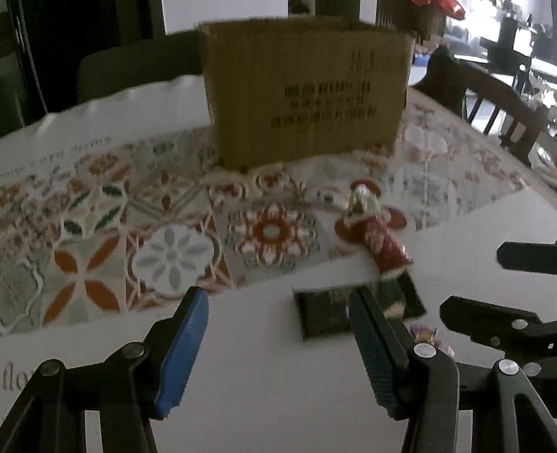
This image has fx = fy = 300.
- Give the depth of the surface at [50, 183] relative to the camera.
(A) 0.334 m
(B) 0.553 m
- (A) 0.334 m
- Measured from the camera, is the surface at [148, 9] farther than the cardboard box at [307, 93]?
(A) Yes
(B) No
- (A) Yes
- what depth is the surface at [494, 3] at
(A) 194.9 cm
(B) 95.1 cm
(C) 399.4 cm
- (A) 194.9 cm
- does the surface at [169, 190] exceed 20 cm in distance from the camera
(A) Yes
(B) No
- (A) Yes
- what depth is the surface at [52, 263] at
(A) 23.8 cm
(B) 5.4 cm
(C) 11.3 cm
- (A) 23.8 cm
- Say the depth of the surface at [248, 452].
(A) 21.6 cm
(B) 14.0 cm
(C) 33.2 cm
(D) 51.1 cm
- (B) 14.0 cm
